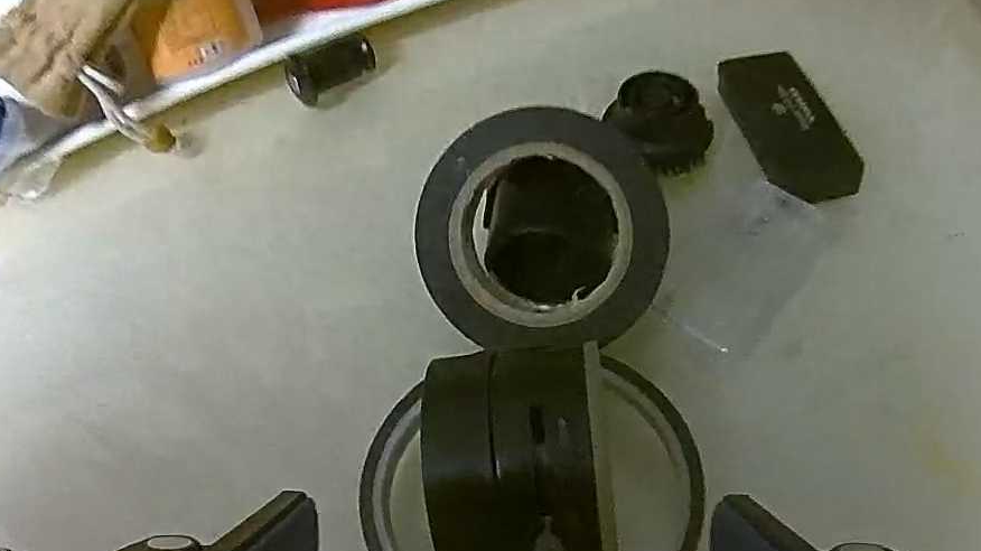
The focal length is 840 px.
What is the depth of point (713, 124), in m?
0.312
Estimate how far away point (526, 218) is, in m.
0.246
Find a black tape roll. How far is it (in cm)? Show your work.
Pixel: (500, 319)
Edge pixels: (415, 234), (668, 222)
Size in the image = √((668 - 415)² + (234 - 222)²) = 253 px
True size ≈ 7.3 cm
Depth = focal length · true size / size in the image = 840 · 7.3 / 253 = 24.2 cm
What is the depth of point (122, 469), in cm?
25.2
